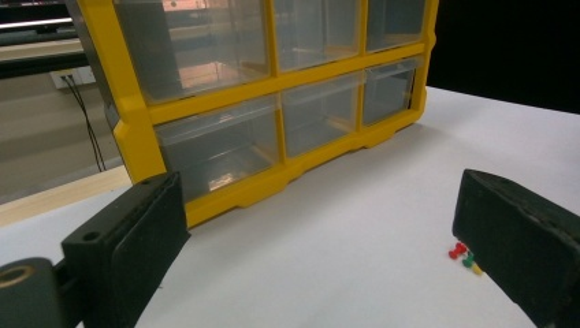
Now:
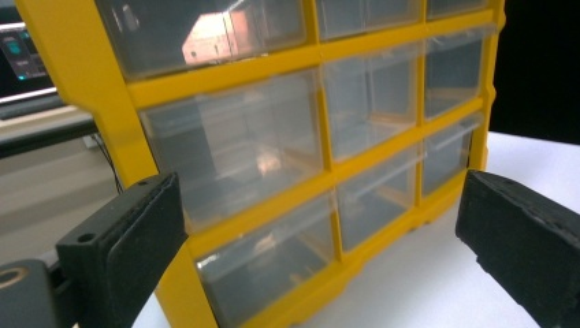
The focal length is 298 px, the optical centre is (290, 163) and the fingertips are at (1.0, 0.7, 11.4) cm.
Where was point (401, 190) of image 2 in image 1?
[345, 119]
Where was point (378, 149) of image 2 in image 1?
[321, 68]
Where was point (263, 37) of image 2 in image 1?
out of view
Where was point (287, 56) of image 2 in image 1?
out of view
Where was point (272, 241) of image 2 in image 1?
[222, 124]
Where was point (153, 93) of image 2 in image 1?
out of view
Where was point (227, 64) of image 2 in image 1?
out of view
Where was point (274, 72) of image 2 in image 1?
out of view
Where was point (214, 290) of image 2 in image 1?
[167, 152]
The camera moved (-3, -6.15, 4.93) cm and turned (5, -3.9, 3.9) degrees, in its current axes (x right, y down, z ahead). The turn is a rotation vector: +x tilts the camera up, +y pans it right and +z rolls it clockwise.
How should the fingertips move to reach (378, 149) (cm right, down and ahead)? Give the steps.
Same point in image 1: (321, 68)
Lens distortion: small
Corrected for the turn = (321, 68) rotated by (-5, 3.9, -3.9) degrees = (335, 93)
Disparity in y = 93 - 149 = -56 px
Pixels from centre = 93 - 163 = -70 px
Depth = (focal length * move down - pixels from centre * move ahead) / disparity = (298 * (-6.15) - (-70) * 4.93) / (-56) = (-1832.7 - (-345.1)) / (-56) = -1487.6 / (-56) = 26.6 cm
Right of the camera = (x - centre x) * depth / focal length = (378 - 290) * 26.6 / 298 = 7.9 cm
Down from the camera = (y - centre y) * depth / focal length = (149 - 163) * 26.6 / 298 = -1.2 cm
From the fingertips = (right, down, depth) - fingertips = (7.9, -1.2, 26.6) - (1.0, 0.7, 11.4) = (6.9, -1.9, 15.2) cm
Between the fingers? no
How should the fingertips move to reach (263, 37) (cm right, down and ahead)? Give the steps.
Same point in image 1: out of view, so can't triangulate
Depth ≈ 18.0 cm
Right of the camera = (x - centre x) * depth / focal length = (263 - 290) * 18.0 / 298 = -1.6 cm
Down from the camera = (y - centre y) * depth / focal length = (37 - 163) * 18.0 / 298 = -7.6 cm
From the fingertips = (right, down, depth) - fingertips = (-1.6, -7.6, 18.0) - (1.0, 0.7, 11.4) = (-2.6, -8.3, 6.6) cm
Between the fingers? no
